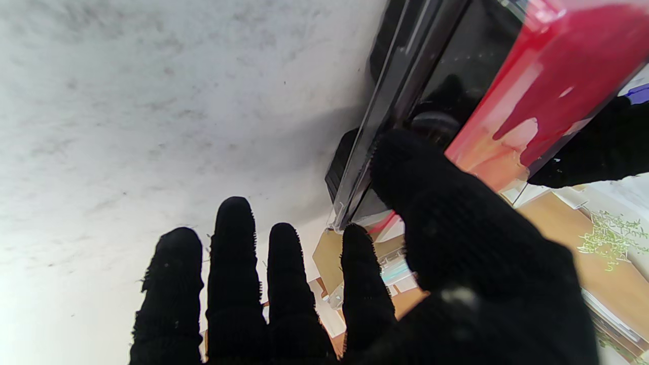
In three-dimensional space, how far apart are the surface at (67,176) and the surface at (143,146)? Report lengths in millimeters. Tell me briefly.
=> About 27 mm.
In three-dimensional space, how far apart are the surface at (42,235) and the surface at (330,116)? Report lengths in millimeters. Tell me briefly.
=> About 135 mm.
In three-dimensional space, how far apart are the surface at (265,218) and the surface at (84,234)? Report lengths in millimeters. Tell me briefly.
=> About 97 mm.
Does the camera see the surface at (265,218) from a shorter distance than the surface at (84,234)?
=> no
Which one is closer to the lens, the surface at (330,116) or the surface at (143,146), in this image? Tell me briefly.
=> The surface at (143,146), by the look of it.
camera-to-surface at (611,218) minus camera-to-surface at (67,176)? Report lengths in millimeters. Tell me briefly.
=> by 575 mm
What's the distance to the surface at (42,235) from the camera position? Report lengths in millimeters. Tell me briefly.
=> Approximately 112 mm.
